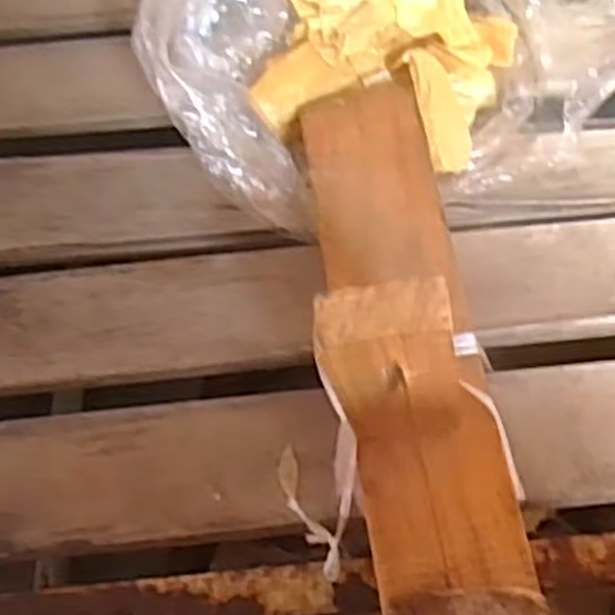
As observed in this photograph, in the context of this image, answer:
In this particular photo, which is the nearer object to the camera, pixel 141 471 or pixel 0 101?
pixel 141 471

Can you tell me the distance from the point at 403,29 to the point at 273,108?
8.0 cm

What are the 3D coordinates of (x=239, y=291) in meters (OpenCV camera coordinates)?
(-0.031, -0.008, 0.410)

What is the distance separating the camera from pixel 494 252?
39.7 centimetres

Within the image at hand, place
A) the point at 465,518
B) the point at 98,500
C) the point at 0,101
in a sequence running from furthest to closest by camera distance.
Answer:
the point at 0,101 > the point at 98,500 > the point at 465,518

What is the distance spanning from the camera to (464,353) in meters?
0.356

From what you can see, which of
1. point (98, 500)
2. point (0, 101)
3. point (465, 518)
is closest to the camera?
point (465, 518)

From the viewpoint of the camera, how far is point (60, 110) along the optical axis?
0.478m

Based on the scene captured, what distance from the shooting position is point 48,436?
0.390 meters

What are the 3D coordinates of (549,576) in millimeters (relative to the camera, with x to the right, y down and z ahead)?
(98, 108, 340)

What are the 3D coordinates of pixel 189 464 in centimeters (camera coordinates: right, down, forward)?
(-4.9, 6.6, 37.5)

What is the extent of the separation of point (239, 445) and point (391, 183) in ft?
0.448

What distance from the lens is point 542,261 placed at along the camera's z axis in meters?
0.395

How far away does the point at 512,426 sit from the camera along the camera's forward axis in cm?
36.3

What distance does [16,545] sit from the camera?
37.5 cm

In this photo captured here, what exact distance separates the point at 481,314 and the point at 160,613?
0.182m

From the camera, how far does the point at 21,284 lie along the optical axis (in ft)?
1.403

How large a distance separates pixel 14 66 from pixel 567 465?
371 millimetres

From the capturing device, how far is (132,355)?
0.398m

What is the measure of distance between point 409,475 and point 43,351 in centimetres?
18.1

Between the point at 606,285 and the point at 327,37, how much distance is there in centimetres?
19.1

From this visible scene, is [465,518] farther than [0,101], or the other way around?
[0,101]
